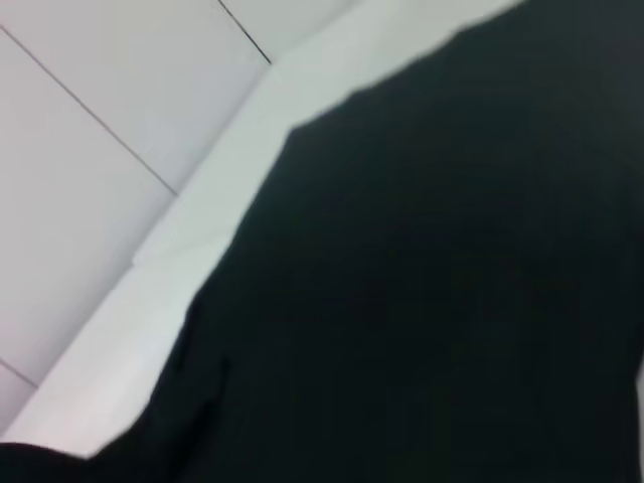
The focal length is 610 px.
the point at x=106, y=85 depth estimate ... 107 cm
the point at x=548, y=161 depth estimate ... 42 cm
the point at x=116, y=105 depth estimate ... 108 cm
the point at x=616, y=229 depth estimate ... 34 cm
